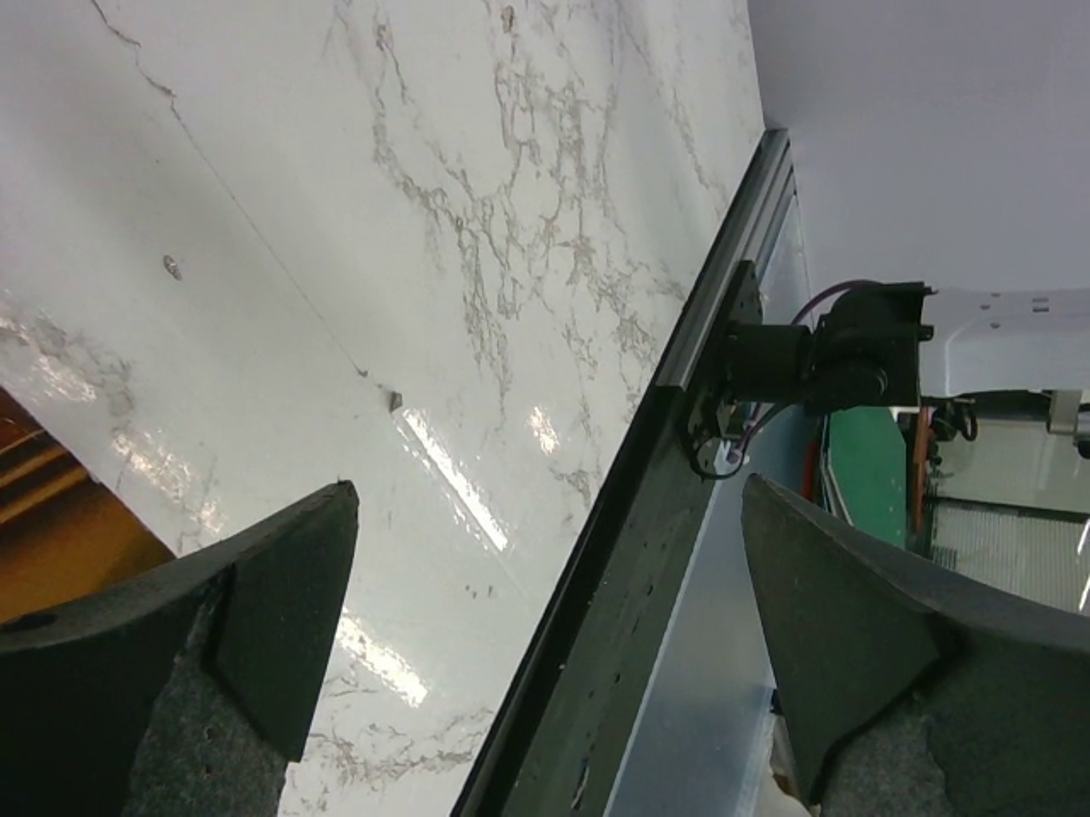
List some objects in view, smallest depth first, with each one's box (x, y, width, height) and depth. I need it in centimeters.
1. black metal rail: [455, 131, 339, 686]; 35.6 cm
2. green board: [826, 407, 82, 141]; 84.2 cm

